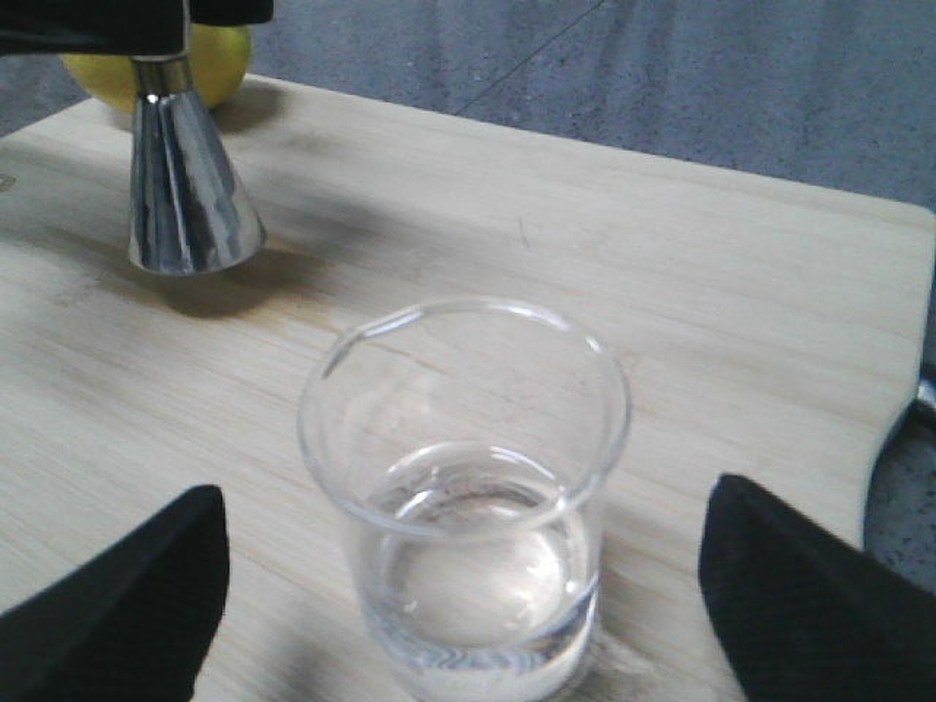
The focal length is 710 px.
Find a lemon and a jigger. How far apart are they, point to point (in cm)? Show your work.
Lemon: pixel (220, 50), depth ~ 30.6 cm
Jigger: pixel (193, 215), depth ~ 21.1 cm
Difference in the image plane ~ 9.0 cm
Depth difference = 30.6 - 21.1 = 9.5 cm
Straight-line distance = sqrt(difference in the image plane**2 + depth difference**2) = sqrt(9.0**2 + 9.5**2) = 13.1 cm
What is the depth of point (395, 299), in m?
0.223
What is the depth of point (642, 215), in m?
0.261
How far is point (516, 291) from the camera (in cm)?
22.6
